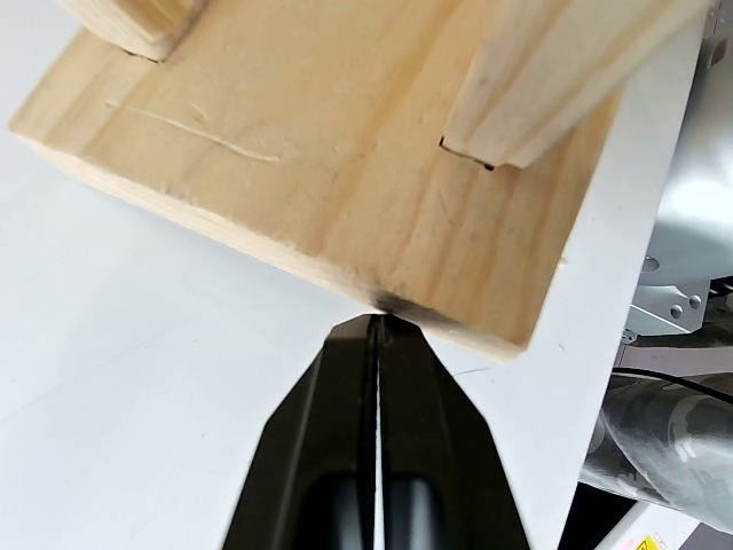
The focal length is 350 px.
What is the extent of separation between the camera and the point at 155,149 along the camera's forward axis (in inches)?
3.14

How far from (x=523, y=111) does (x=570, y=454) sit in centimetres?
11.2

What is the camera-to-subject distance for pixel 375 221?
0.244 ft

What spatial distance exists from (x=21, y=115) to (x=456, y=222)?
0.368 feet

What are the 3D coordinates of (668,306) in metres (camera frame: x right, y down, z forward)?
(0.204, 0.004, 0.241)

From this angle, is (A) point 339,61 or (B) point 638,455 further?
(B) point 638,455

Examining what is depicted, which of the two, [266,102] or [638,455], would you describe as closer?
[266,102]

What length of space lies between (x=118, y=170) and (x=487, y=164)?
0.08 metres

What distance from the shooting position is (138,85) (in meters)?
0.08

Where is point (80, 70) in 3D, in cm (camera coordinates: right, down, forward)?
(-7.4, -5.8, 8.6)

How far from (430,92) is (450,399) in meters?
0.07

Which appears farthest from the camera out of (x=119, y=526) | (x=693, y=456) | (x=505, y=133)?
(x=693, y=456)

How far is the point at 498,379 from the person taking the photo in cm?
11.9

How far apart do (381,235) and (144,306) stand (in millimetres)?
79

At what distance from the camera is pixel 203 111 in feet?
0.26

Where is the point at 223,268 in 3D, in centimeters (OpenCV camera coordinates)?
(-4.8, -1.0, 11.0)

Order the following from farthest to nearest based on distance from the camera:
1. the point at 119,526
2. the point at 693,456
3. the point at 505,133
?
the point at 693,456
the point at 119,526
the point at 505,133

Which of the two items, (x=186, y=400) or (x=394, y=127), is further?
(x=186, y=400)

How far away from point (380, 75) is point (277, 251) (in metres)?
0.05

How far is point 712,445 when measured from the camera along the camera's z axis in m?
0.23

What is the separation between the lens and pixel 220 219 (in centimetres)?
7.9

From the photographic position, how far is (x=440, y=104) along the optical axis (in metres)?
0.08

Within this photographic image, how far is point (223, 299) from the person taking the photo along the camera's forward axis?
0.11 meters
